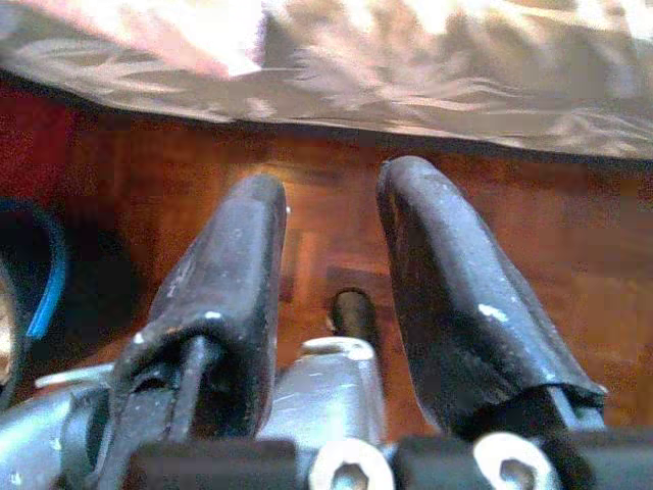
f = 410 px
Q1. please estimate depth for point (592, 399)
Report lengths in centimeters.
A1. 6.2 cm.

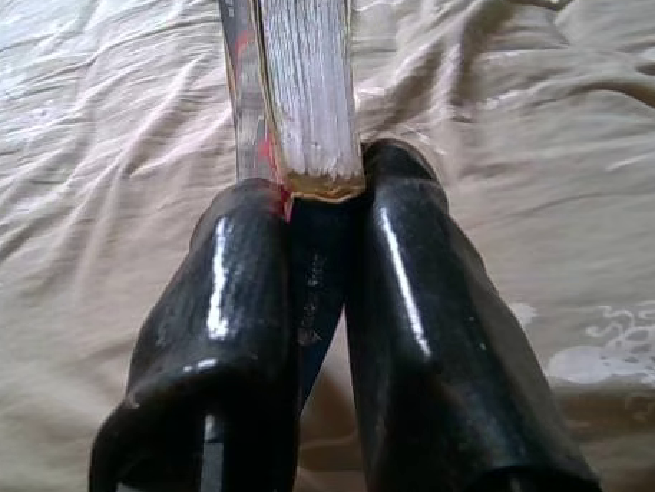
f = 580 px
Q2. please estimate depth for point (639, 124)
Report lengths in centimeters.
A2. 39.7 cm.

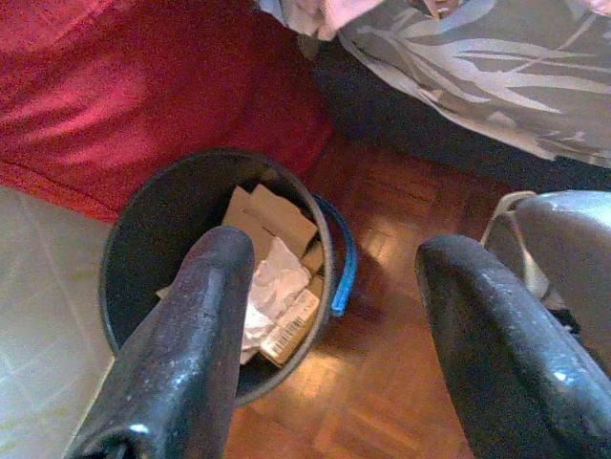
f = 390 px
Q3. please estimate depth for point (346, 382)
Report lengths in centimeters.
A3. 63.7 cm.

